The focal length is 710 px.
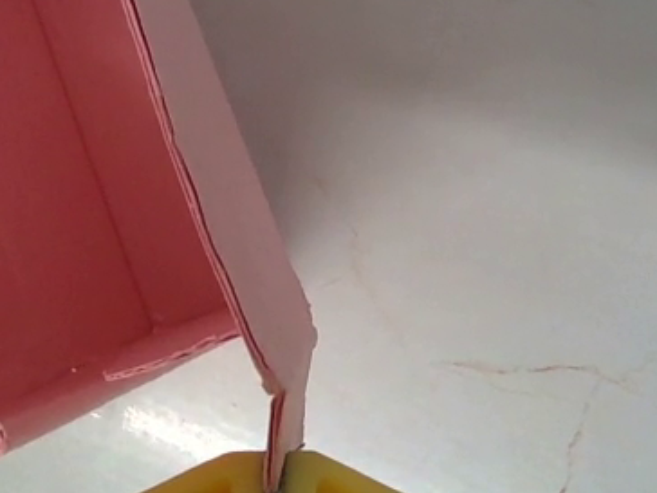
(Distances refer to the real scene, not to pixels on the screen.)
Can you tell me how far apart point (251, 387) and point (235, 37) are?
105 millimetres

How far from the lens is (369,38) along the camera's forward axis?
7.76 inches

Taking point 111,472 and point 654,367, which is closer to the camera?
point 654,367

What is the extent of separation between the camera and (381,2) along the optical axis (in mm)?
195

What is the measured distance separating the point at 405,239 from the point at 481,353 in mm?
37

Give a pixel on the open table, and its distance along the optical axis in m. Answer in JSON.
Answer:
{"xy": [560, 165], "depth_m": 0.189}

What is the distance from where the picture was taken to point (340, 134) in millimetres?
202

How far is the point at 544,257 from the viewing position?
0.192m

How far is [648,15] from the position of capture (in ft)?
0.594

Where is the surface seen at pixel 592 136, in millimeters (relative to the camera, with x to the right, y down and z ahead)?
(67, -28, 186)

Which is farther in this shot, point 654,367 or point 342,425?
point 342,425

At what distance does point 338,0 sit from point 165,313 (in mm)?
98

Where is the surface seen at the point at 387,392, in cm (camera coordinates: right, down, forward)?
(1.6, 4.2, 20.5)

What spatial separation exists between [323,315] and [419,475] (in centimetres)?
5.3

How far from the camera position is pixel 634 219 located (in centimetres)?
18.6

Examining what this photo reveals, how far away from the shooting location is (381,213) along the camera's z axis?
0.201 metres

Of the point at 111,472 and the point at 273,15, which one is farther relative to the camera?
the point at 111,472

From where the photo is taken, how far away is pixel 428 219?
0.198 m
